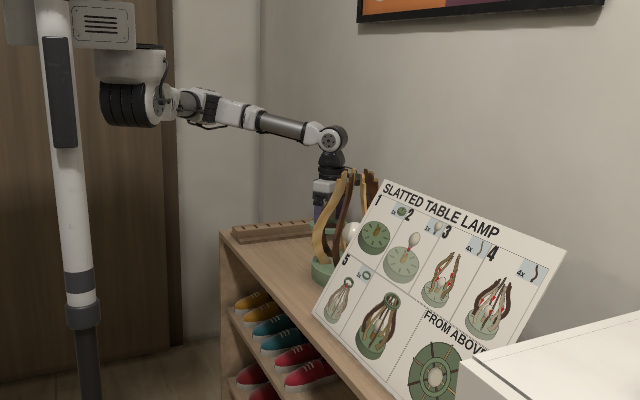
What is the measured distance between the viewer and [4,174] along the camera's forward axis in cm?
176.3

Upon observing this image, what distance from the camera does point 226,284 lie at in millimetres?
1540

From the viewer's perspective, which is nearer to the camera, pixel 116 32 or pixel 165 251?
pixel 116 32

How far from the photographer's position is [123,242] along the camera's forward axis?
6.543 feet

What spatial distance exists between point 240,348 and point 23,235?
89.1 centimetres

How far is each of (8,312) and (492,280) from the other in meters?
1.803

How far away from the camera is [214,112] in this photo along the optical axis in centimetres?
137.0

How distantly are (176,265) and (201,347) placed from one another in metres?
0.380

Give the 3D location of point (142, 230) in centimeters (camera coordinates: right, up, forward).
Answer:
(-68.4, -11.7, 201.4)

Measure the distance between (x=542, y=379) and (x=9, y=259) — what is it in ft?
6.074

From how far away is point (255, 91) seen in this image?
2116 millimetres

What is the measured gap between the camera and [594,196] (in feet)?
2.641

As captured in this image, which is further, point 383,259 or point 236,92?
point 236,92

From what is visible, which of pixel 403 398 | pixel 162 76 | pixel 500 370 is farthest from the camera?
pixel 162 76

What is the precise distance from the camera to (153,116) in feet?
3.346

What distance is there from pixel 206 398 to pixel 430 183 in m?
1.242

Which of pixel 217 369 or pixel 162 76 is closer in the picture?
pixel 162 76

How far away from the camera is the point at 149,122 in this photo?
102.6 centimetres

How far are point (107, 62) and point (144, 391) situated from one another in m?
1.382

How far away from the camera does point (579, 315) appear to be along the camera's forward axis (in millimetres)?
846

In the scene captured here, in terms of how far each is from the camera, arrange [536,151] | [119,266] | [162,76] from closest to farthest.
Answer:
[536,151]
[162,76]
[119,266]

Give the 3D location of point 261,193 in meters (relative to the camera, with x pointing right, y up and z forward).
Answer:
(-0.246, 0.027, 2.203)

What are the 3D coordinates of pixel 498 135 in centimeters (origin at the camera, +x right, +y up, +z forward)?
(33.2, 12.0, 97.3)
